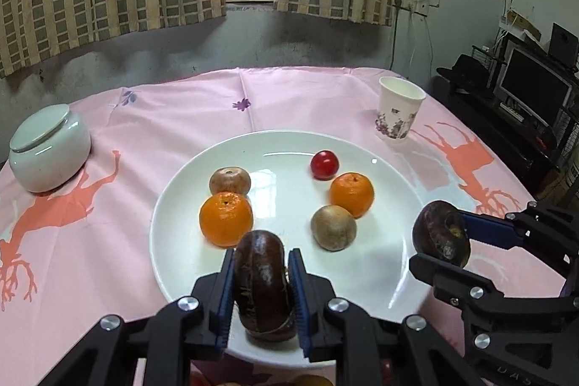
How wide is the red cherry tomato at pixel (324, 165), so I know how far to open the claw?
Answer:
The red cherry tomato at pixel (324, 165): about 3 centimetres.
Which has the larger depth value, the white lidded jar at pixel (50, 147) or the paper cup at pixel (399, 107)?
Answer:
Looks like the paper cup.
Please tell me the depth of the white plate at pixel (292, 145) as seen from the camera.
Answer:
Roughly 30 centimetres from the viewpoint.
